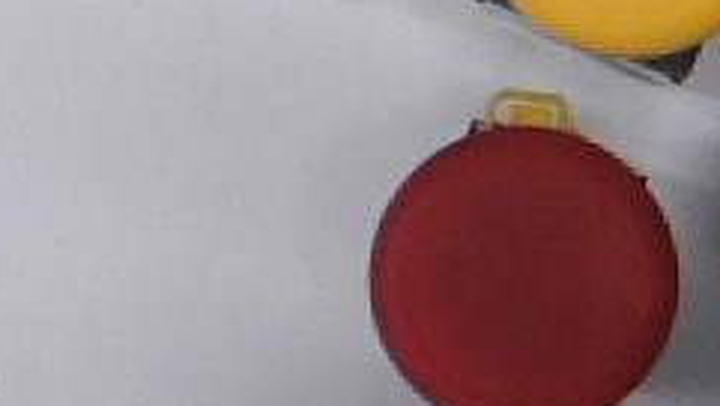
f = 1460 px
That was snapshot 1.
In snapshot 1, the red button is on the right.
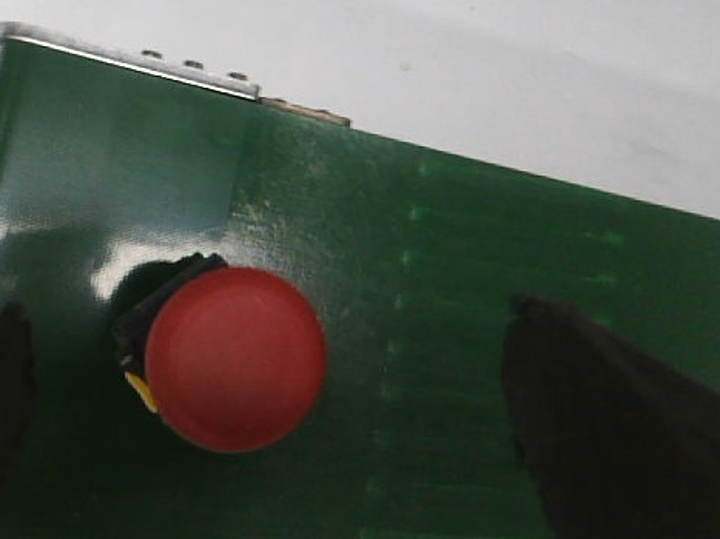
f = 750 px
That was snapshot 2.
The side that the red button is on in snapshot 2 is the left.
